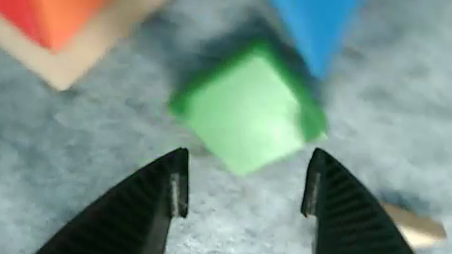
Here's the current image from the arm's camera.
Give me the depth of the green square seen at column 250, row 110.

The distance from the camera to the green square seen at column 250, row 110 is 12.3 cm.

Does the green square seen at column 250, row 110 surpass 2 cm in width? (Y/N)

Y.

